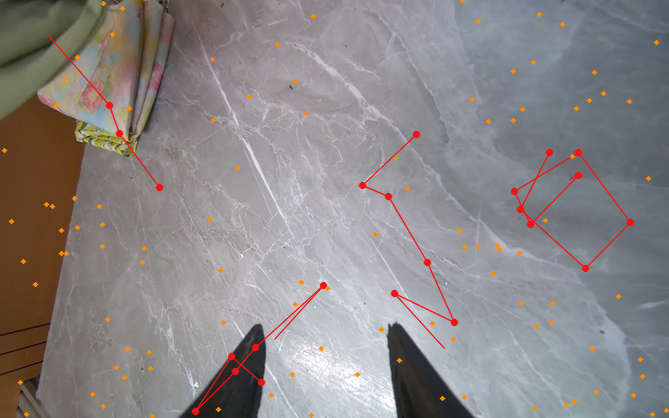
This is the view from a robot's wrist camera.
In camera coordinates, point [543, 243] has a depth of 15.8 centimetres.
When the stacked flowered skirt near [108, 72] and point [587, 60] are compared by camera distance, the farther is the stacked flowered skirt near [108, 72].
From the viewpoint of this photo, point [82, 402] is 37.1 centimetres away.
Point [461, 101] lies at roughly 18.8 centimetres from the camera.
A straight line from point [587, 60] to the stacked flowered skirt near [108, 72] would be 55.6 centimetres long.
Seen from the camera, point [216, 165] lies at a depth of 29.8 centimetres.
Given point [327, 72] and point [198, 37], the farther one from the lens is point [198, 37].
